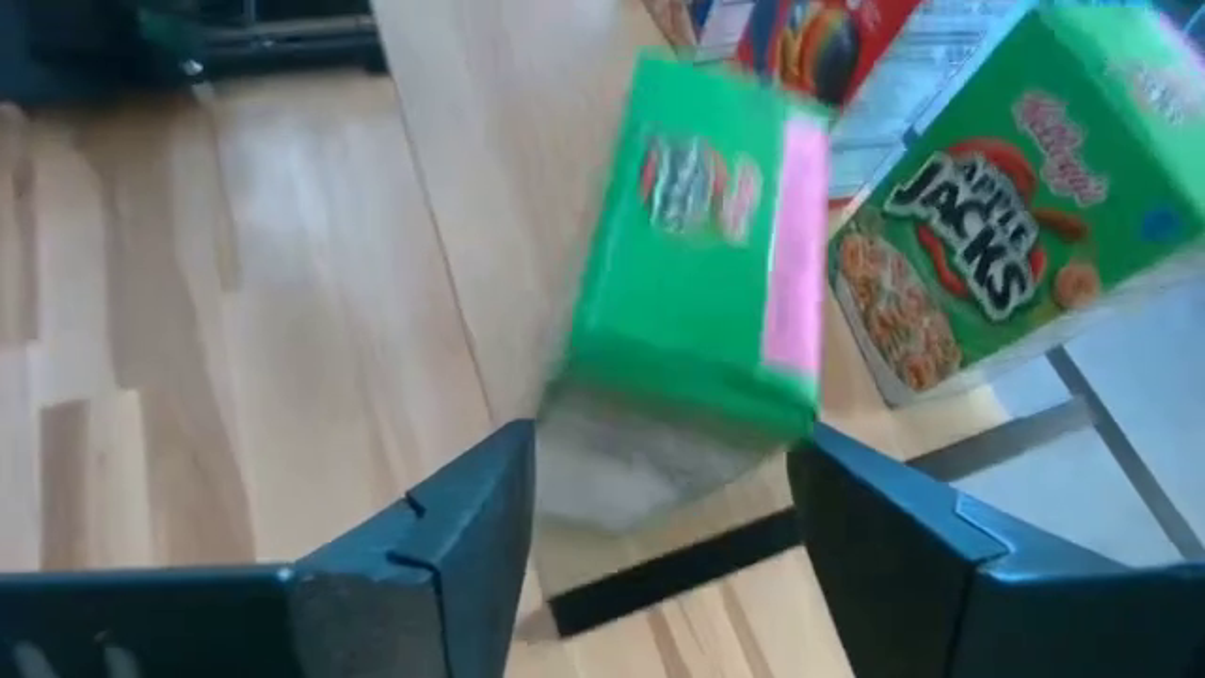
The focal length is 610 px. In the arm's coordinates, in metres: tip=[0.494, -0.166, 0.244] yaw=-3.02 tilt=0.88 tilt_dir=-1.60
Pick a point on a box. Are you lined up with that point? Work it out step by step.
Box: at (695, 245)
Going straight down, the gripper lands at: (674, 441)
Error right in the image ≈ -0.002 m
Error up in the image ≈ 0.026 m
Image right, in the arm's axes = (cos(yaw), sin(yaw)) = (cos(-3.02), sin(-3.02)) = (-0.993, -0.121)
Image up, in the arm's axes = (-sin(yaw), cos(yaw)) = (0.121, -0.993)
Move = error right × image right + error up × image up = -0.002 × (-0.993, -0.121) + 0.026 × (0.121, -0.993) = (0.005, -0.026) m
Goal = tip + move = (0.494, -0.166) + (0.005, -0.026) = (0.499, -0.192) m
Length of the move = √(0.005² + (-0.026)²) = 0.026 m
Lined up (within 0.02 m)? 0.026 ≥ 0.02, so no
